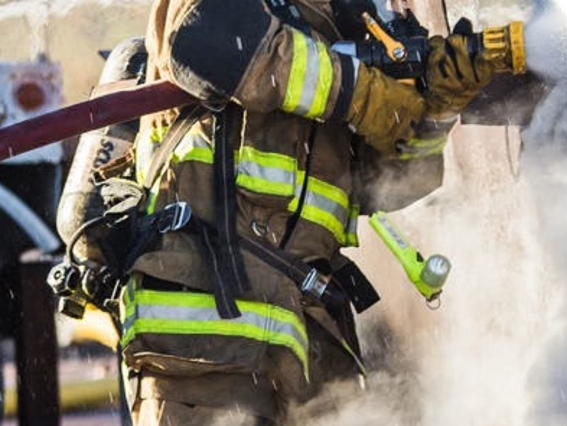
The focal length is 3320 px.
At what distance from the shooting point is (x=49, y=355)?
12.6m

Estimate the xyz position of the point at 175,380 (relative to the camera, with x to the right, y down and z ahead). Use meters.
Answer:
(-0.23, 0.36, 7.20)

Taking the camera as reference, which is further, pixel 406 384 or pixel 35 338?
pixel 35 338

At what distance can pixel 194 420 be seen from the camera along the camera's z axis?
713cm

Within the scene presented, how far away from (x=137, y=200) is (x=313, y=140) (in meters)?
0.42

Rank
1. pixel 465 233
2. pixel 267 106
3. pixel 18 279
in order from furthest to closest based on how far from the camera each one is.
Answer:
pixel 18 279 → pixel 465 233 → pixel 267 106

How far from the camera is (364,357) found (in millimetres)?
9048

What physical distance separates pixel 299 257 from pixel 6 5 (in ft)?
22.9

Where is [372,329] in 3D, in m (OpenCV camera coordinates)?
(0.24, 0.32, 9.10)

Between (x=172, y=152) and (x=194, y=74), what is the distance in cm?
54

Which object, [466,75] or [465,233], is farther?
[465,233]

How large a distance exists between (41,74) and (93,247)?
5008mm

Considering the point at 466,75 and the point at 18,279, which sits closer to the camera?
the point at 466,75

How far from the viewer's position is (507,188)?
27.2 ft

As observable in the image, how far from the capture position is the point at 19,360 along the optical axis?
12.6 m

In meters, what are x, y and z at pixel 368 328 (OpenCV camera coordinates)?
(0.23, 0.32, 9.12)

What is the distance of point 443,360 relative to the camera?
28.4ft

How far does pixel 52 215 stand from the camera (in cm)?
1263

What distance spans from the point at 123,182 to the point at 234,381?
629 millimetres

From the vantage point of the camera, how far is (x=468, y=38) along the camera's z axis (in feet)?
23.6

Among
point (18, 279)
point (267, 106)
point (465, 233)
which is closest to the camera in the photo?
point (267, 106)

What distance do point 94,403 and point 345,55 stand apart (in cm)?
1459

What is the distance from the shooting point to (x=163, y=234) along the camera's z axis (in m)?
7.17
